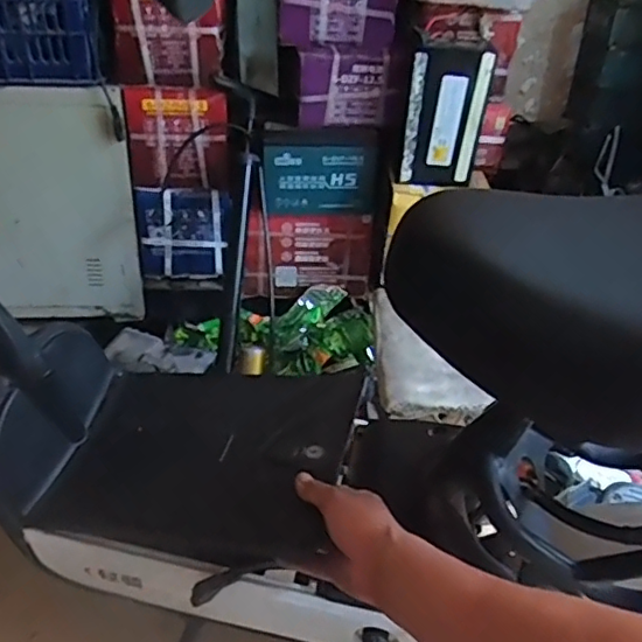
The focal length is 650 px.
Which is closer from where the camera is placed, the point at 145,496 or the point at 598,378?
the point at 598,378

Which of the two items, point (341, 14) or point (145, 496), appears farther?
point (341, 14)

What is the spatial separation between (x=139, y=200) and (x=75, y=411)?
619 mm

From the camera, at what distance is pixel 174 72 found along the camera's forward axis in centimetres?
116.4

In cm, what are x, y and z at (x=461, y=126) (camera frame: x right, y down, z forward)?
(24.8, -34.3, 115.2)

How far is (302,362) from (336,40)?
60.3 centimetres

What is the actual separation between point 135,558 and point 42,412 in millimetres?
191

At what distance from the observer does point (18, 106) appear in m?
1.161

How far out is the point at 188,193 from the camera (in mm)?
1289

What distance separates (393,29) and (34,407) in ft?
2.761

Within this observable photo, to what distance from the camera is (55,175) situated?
123.9 centimetres

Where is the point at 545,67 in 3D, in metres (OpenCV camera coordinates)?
(0.560, -0.633, 1.630)

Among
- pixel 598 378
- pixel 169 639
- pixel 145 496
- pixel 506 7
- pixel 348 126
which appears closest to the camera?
pixel 598 378

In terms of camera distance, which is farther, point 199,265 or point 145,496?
point 199,265

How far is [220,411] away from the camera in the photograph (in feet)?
2.483

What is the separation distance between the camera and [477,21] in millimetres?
1096

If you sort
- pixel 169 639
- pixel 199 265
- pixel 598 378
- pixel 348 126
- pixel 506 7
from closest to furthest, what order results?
pixel 598 378, pixel 169 639, pixel 506 7, pixel 348 126, pixel 199 265

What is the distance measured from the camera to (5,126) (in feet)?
3.869

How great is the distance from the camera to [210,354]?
1235 millimetres

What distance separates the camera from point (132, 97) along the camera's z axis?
1184 millimetres

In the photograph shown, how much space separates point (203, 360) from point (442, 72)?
65.7 cm

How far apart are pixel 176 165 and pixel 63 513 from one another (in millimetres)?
736

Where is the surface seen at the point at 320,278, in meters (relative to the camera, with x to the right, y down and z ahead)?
(-0.001, -0.090, 1.387)
